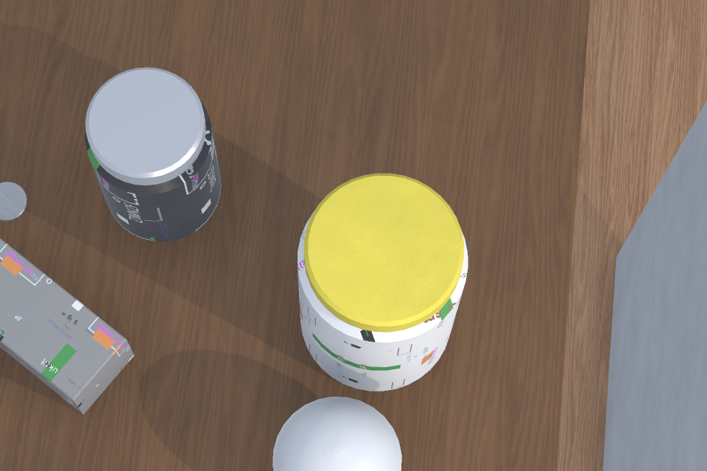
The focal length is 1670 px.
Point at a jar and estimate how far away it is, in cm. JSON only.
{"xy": [380, 280], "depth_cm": 78.7}
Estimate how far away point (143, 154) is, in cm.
83.5
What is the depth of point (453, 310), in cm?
81.5
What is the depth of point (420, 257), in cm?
79.0
